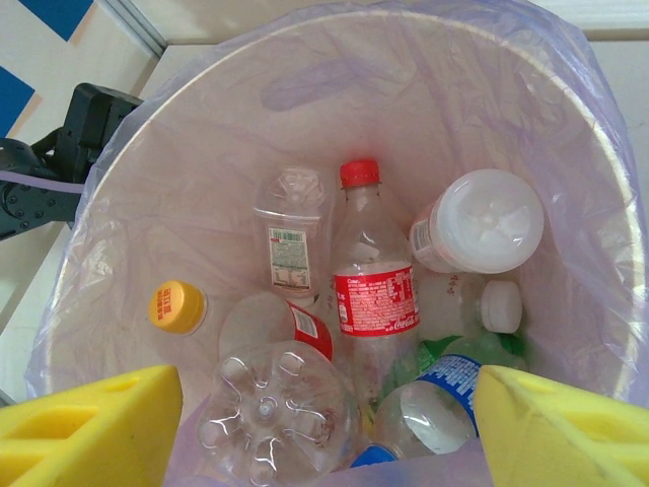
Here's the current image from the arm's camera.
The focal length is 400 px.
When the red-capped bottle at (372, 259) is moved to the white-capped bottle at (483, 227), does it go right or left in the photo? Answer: right
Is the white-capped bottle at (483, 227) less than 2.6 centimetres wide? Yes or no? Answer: no
